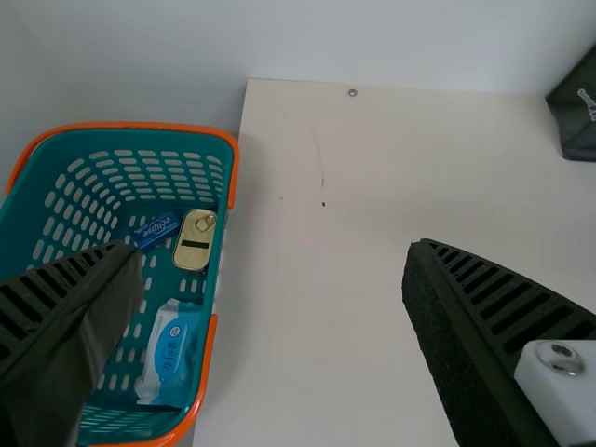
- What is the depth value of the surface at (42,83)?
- 0.574m.
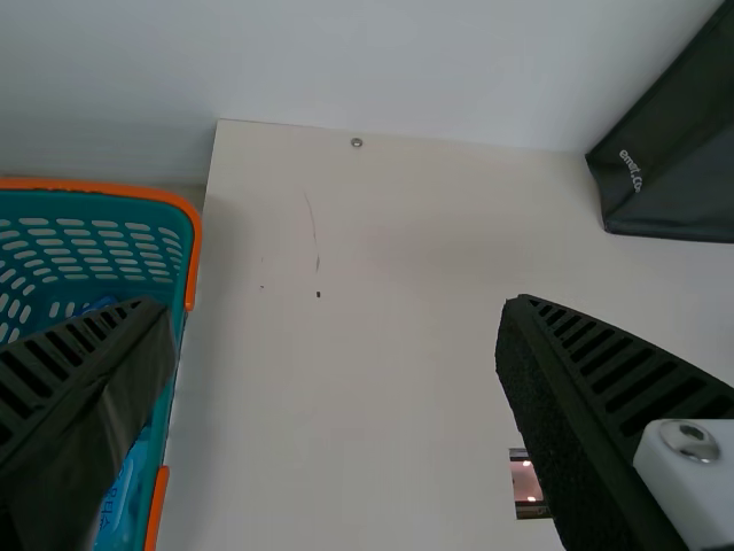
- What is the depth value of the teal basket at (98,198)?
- 0.436m.
